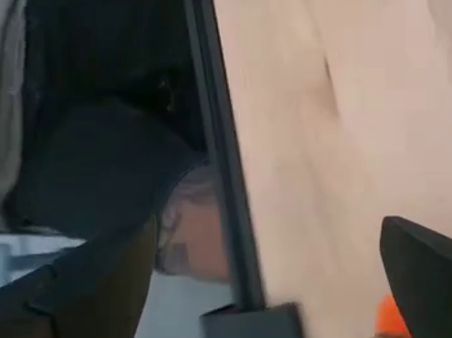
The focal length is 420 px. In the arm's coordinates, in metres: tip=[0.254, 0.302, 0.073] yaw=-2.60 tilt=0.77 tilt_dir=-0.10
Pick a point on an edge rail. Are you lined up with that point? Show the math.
Edge rail: at (221, 183)
Spot straight below the gripper: (385, 215)
Offset right in the picture ≈ -0.086 m
Offset up in the picture ≈ 0.013 m
Picture right, in the arm's axes = (cos(yaw), sin(yaw)) = (cos(-2.60), sin(-2.60)) = (-0.857, -0.516)
Picture up, in the arm's axes = (-sin(yaw), cos(yaw)) = (0.516, -0.857)
Move = offset right × picture right + offset up × picture up = -0.086 × (-0.857, -0.516) + 0.013 × (0.516, -0.857) = (0.080, 0.033) m
New position = tip + move = (0.254, 0.302) + (0.080, 0.033) = (0.334, 0.335) m
Distance to move = √(0.080² + 0.033²) = 0.087 m
Lined up (within 0.02 m)? 0.087 ≥ 0.02, so no
